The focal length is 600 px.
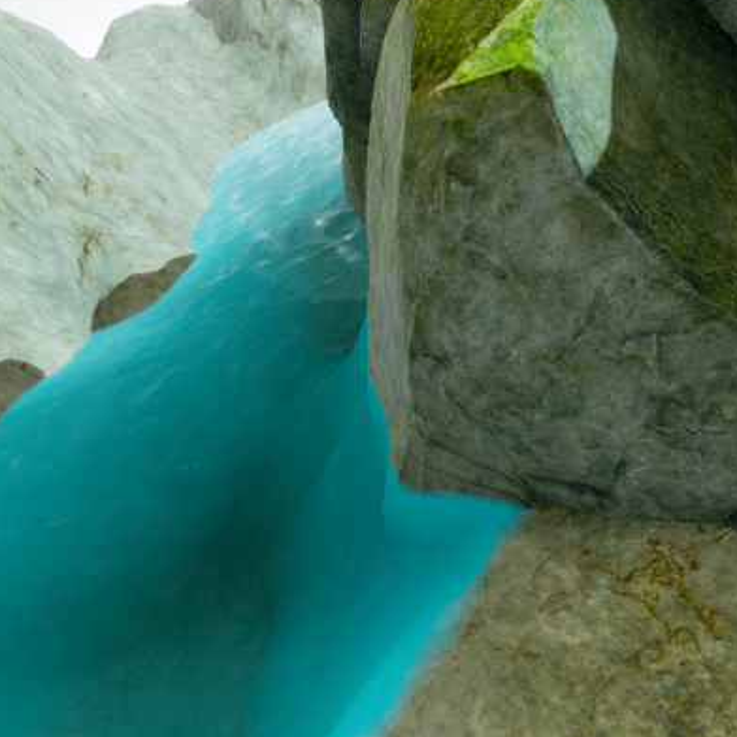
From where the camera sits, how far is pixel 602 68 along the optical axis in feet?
19.4

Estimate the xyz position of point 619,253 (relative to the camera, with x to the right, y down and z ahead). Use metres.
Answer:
(2.21, -1.00, 5.91)

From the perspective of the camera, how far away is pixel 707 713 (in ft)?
17.7

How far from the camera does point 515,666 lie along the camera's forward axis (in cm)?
614

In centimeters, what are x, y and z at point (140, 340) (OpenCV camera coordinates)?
(-695, -81, 1763)

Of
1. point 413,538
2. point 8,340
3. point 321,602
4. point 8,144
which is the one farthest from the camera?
point 8,144

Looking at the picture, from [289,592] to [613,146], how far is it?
10638mm

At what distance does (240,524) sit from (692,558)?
11464 millimetres

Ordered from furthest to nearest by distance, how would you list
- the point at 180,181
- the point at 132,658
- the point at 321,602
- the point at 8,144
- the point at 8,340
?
the point at 180,181, the point at 8,144, the point at 8,340, the point at 132,658, the point at 321,602

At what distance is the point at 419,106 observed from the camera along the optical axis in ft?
20.1

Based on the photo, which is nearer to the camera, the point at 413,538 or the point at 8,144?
the point at 413,538

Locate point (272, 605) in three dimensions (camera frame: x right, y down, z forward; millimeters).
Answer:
(-2244, 5484, 13235)

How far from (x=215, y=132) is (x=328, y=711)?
30.6m

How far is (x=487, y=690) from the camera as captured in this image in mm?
6009

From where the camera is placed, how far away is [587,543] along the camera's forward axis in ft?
23.4

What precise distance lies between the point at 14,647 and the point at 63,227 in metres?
12.9

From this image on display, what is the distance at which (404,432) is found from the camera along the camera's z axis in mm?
8555

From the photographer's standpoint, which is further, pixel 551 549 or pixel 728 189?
pixel 551 549

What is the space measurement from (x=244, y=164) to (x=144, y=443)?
68.1 ft

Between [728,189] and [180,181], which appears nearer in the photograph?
[728,189]

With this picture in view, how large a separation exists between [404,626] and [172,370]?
457 inches

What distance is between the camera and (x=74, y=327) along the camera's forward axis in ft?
58.4

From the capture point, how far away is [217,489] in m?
15.9
